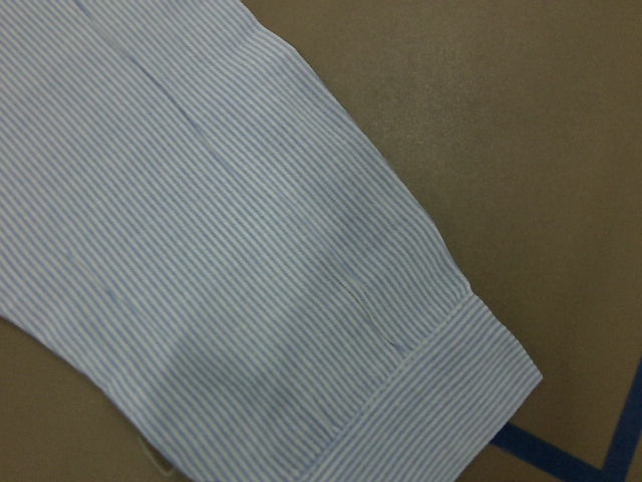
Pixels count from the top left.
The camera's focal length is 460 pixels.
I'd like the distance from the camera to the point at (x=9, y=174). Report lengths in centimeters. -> 16.6 cm
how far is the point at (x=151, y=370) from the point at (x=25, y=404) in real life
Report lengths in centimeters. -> 4.6 cm
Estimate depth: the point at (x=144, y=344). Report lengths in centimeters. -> 15.7 cm
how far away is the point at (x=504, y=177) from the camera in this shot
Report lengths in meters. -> 0.190 m
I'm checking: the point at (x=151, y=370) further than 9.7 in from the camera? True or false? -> False
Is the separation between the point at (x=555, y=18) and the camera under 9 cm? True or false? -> False
